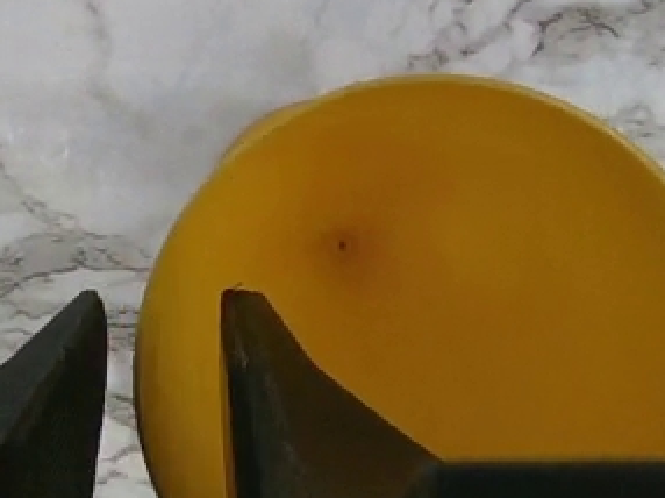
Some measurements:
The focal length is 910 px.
**how far away is the spot at pixel (108,301) from the camera in this shot**
28.5 cm, roughly.

**How far are the spot at pixel (108,301) and the spot at pixel (201,231) from each other?**
Looks like 17.0 cm.

**How far off is the spot at pixel (54,145) from the spot at pixel (652,154)?**
approx 18.7 cm

**What's the camera's distance to the spot at pixel (70,322)?**
About 12.3 cm from the camera.

**Compare the spot at pixel (59,17) with the spot at pixel (524,173): which one is closer to the camera?**
The spot at pixel (524,173) is closer to the camera.

**So how far away from us is the spot at pixel (652,154) in this picture?**
Its depth is about 29.8 cm.

**Based on this photo, what's the distance between the spot at pixel (524,173) and the spot at pixel (70,322)?**
~7.4 cm

**Which is the more distant of the spot at pixel (201,231) and the spot at pixel (54,145)?**
It's the spot at pixel (54,145).

